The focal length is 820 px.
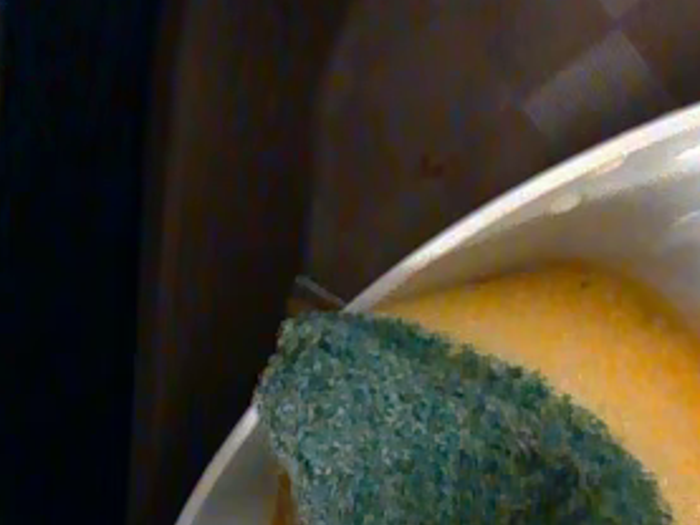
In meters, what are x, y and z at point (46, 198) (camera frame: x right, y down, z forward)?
(-0.041, -0.009, 0.112)

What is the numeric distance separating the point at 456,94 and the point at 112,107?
45mm

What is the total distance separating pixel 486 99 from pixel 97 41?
51 millimetres

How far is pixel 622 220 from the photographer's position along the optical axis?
0.291 ft

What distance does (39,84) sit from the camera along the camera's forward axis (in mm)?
110

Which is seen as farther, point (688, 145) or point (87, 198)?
point (87, 198)

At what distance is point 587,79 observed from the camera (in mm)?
90

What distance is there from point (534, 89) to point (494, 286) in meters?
0.023

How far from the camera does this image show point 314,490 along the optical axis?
79 mm

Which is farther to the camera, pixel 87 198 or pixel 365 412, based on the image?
pixel 87 198

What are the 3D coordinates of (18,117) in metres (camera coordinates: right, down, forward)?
(-0.044, -0.019, 0.111)

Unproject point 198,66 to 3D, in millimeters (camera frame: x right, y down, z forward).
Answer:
(-19, -24, 103)

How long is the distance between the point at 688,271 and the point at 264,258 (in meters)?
0.051

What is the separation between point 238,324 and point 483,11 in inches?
1.92

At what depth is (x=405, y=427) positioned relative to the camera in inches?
3.18

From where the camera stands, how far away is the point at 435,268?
89mm

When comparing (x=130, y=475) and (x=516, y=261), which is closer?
(x=516, y=261)

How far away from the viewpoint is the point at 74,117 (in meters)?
0.109

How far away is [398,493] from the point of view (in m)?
0.078

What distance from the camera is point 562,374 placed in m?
0.087

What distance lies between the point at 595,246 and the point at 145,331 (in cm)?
5.9
